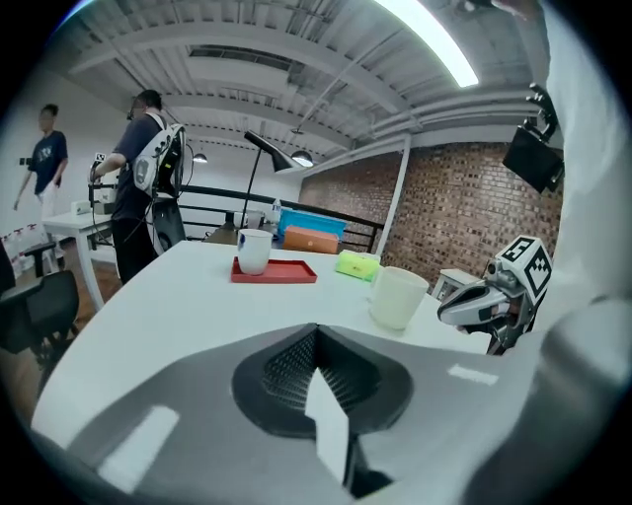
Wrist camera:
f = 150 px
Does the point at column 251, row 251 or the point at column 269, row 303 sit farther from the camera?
The point at column 251, row 251.
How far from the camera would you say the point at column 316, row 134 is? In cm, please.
281 centimeters.
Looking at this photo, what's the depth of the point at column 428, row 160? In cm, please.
167 centimeters.
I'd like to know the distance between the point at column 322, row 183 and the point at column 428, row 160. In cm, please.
331 centimeters.
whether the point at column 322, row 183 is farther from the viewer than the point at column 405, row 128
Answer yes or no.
Yes.
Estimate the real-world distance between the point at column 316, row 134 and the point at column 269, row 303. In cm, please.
371 centimeters.
